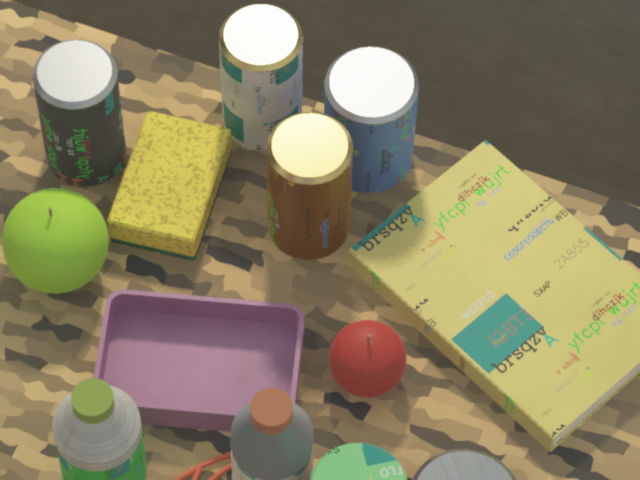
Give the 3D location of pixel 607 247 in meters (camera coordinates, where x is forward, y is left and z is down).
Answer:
(1.781, -0.229, 0.006)

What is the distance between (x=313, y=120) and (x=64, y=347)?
26.5 centimetres

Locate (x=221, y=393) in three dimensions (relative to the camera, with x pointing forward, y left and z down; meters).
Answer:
(1.734, 0.076, 0.119)

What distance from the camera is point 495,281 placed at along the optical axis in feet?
5.79

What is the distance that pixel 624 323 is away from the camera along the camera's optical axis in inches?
68.73

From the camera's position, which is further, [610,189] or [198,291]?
[610,189]

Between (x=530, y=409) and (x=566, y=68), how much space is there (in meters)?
0.69

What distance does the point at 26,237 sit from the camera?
67.91 inches

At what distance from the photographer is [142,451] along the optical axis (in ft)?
5.40

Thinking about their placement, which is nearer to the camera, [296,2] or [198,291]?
[198,291]

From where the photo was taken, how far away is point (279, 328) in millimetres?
1763

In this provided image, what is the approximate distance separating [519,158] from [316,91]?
242 millimetres

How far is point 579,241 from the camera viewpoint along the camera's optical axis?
5.852 ft

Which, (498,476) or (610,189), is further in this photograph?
(610,189)

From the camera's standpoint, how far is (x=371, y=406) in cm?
173.3

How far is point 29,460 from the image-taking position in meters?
1.71

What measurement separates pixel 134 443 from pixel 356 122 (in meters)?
0.32
